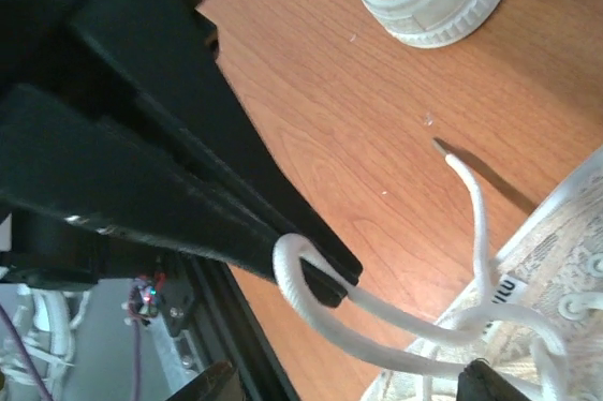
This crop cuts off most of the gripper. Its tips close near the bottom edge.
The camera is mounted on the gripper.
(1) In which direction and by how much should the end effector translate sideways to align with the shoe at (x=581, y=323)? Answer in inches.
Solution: Right by 2.9 in.
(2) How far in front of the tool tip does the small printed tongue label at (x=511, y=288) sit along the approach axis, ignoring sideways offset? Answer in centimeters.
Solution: 5.5 cm.
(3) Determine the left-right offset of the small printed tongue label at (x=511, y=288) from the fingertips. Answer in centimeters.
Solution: Right by 5.7 cm.
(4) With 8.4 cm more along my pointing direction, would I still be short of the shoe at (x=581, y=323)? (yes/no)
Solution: No.
